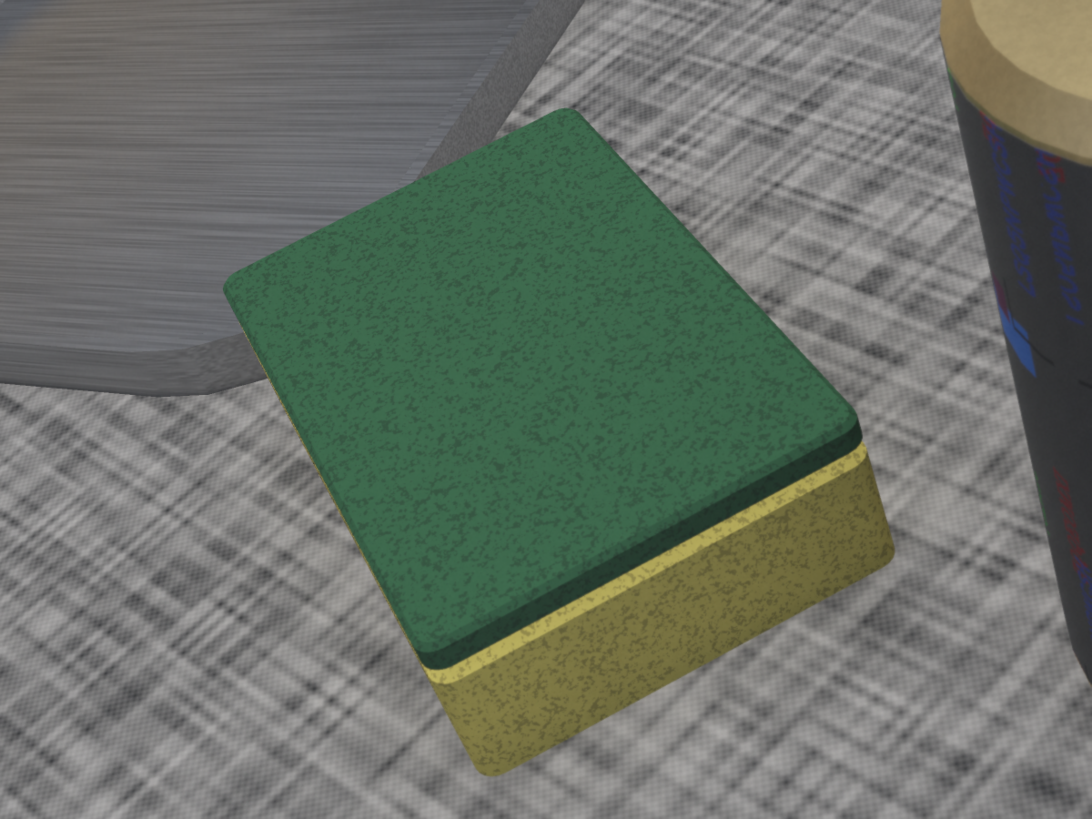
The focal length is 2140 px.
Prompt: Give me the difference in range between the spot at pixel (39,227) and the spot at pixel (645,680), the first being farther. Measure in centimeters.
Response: Roughly 15.6 centimetres.

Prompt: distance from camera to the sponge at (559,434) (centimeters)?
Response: Roughly 32.7 centimetres.

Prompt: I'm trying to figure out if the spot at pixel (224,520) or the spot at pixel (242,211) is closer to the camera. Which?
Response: The spot at pixel (224,520).

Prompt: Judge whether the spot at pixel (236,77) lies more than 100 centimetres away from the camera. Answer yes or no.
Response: No.

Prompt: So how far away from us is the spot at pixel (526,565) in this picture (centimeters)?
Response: Roughly 30.8 centimetres.

